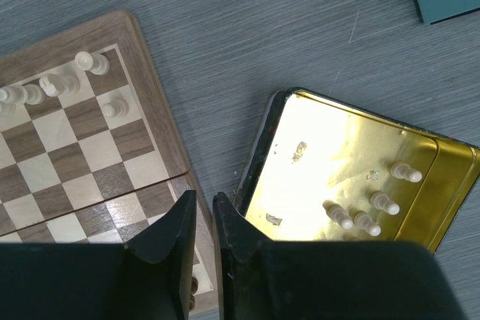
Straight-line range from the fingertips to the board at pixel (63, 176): 16.8 cm.
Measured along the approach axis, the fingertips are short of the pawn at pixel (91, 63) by 10.7 cm.
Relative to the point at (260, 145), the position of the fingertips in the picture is lower.
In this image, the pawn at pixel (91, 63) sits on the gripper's left.
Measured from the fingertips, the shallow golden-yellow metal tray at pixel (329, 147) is 17.3 cm away.
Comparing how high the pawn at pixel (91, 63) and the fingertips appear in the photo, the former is higher.
